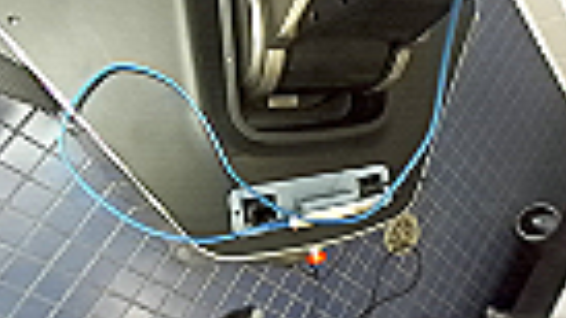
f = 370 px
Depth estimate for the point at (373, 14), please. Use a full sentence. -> In this image, the depth of the point at (373, 14) is roughly 31.6 centimetres.
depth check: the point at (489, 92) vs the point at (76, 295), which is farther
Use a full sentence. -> Given the point at (489, 92) and the point at (76, 295), the farther one from the lens is the point at (489, 92).
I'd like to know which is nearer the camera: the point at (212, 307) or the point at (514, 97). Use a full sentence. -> Between the point at (212, 307) and the point at (514, 97), the one more in the foreground is the point at (212, 307).
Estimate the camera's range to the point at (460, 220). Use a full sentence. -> Relative to the camera, the point at (460, 220) sits at a depth of 105.6 centimetres.
